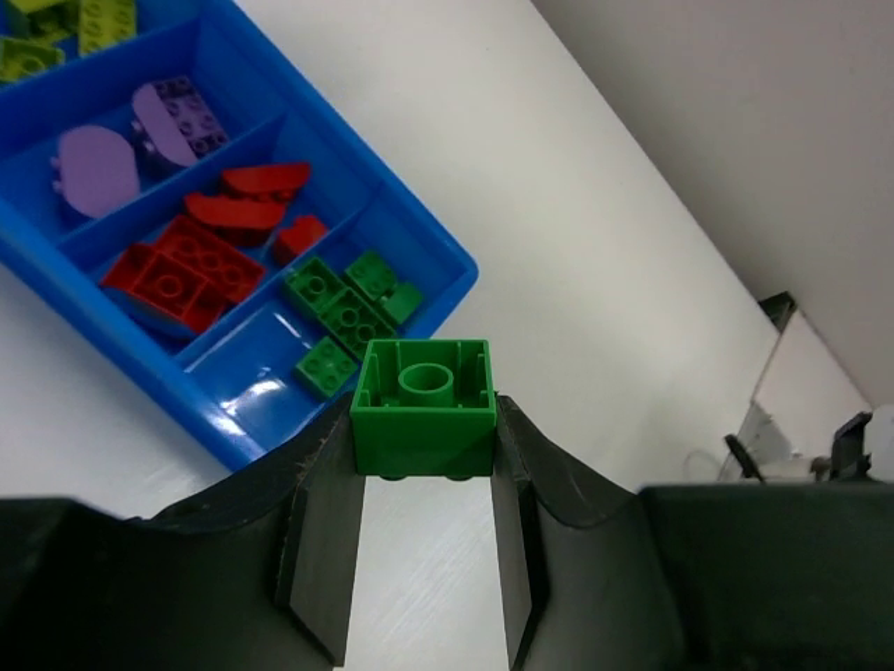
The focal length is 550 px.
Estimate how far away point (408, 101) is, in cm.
51.3
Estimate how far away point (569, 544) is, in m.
0.048
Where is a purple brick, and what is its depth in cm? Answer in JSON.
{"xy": [98, 178], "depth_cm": 32.0}
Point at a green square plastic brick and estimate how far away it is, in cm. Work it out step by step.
Pixel: (423, 408)
Edge pixels: (352, 407), (495, 410)
Span in the image = sqrt((495 - 352)^2 + (410 - 407)^2) = 143 px
True span ≈ 3.3 cm
Distance from the camera = focal length * true span / span in the image = 550 * 3.3 / 143 = 12.7 cm
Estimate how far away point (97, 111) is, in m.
0.352
